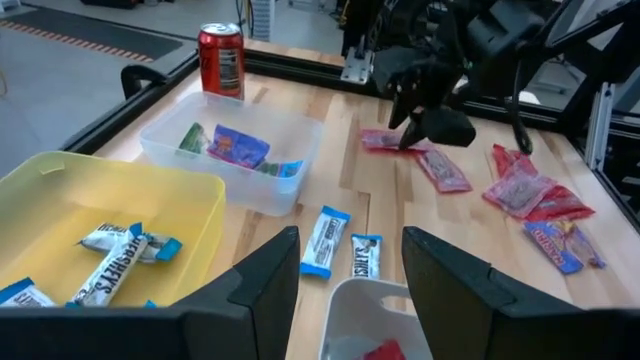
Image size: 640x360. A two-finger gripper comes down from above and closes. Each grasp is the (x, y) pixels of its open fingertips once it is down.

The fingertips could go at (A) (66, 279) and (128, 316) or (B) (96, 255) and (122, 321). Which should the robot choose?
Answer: A

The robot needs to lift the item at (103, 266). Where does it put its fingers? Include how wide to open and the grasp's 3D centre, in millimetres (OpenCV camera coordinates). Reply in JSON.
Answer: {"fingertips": [[89, 272], [126, 307]], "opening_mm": 54, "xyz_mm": [-184, 91, 275]}

